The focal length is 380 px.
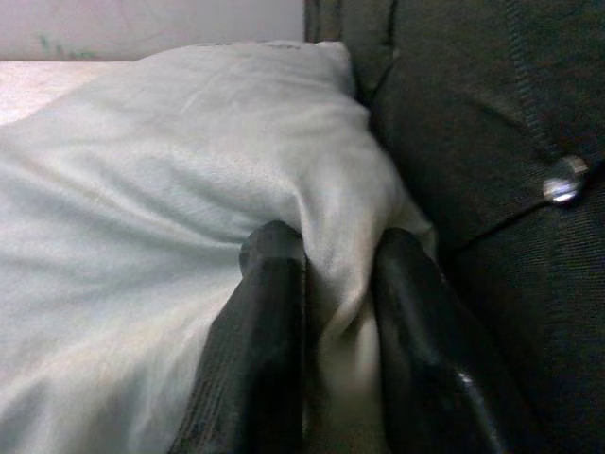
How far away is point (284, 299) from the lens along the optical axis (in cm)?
6.7

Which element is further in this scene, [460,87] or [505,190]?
[460,87]

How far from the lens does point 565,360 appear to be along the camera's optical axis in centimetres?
16.4

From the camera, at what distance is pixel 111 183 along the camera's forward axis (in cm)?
12.3

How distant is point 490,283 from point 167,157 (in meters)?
0.183

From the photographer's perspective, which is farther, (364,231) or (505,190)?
(505,190)

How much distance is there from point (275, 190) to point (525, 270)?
0.147 meters

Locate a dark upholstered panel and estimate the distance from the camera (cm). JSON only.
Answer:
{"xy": [472, 142], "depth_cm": 22.7}

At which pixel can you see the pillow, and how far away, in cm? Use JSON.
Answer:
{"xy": [170, 217], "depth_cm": 11.3}

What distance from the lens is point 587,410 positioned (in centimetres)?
15.6

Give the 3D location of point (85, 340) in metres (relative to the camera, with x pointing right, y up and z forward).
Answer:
(-0.054, -0.029, 0.096)

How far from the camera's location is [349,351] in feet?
0.250

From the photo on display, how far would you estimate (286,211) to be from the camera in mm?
94

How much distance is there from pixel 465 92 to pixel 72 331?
0.759ft

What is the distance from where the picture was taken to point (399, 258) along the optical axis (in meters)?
0.076

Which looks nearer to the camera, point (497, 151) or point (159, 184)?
point (159, 184)

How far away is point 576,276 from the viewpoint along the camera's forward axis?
156mm

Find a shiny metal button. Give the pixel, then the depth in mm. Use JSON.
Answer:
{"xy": [565, 180], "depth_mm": 160}

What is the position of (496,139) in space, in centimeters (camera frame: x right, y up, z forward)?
(10.1, 4.4, 20.3)

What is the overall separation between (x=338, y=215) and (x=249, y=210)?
0.026 metres
